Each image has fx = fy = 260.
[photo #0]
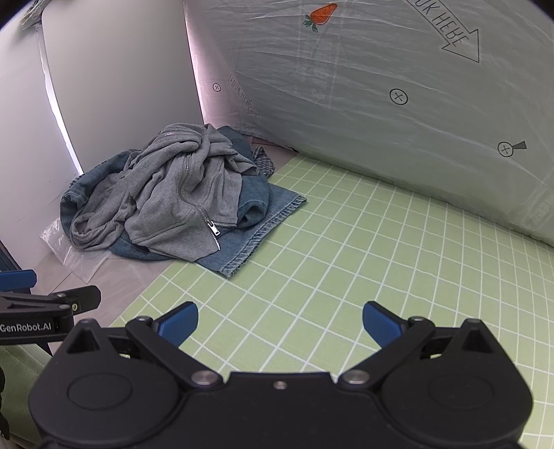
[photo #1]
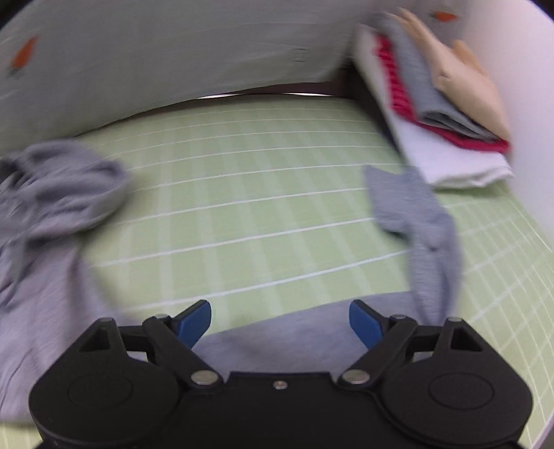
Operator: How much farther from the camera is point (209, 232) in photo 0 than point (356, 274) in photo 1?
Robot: 7.1 inches
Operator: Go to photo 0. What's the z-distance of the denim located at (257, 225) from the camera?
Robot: Approx. 16.2 inches
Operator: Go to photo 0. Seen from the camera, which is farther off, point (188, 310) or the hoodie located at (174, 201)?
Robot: The hoodie located at (174, 201)
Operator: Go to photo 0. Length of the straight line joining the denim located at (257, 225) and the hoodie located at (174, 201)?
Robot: Approx. 5.4 inches
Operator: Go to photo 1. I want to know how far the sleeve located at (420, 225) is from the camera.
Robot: Approx. 10.2 inches
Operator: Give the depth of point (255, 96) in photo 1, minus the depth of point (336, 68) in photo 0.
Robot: 4.6 inches
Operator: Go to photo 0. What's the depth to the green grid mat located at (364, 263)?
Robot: Approx. 14.1 inches
